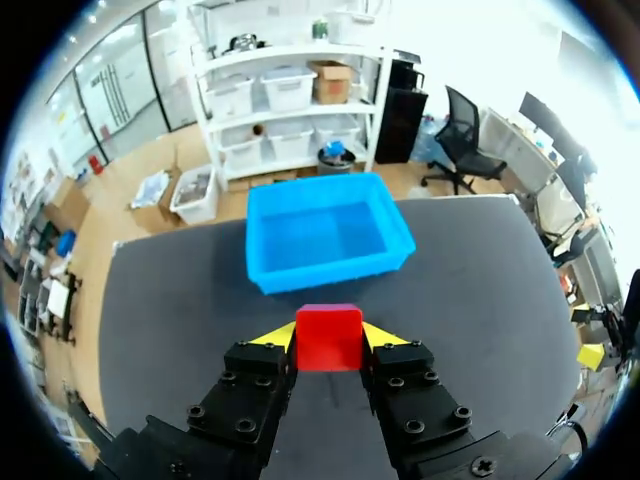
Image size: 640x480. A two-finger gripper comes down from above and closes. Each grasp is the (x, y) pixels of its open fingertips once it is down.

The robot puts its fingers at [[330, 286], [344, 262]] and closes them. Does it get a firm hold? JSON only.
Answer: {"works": false, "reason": "slips"}

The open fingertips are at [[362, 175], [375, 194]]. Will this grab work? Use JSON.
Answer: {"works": false, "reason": "finger_hits_object"}

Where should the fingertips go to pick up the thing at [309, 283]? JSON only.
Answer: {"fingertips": [[334, 260], [340, 288]]}

